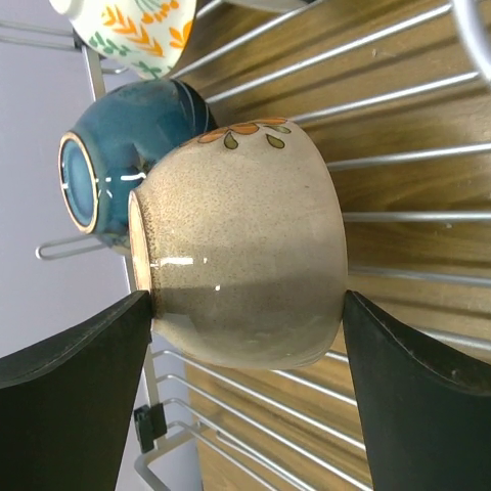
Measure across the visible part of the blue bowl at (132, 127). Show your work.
Physical size ~ 10.8 cm
Opposite edges: (74, 223), (175, 81)
Size in pixels = sqrt((175 - 74)**2 + (223 - 81)**2) = 174 px
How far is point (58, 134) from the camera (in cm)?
38.1
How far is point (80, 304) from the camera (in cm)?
40.8
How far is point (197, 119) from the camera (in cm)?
22.6
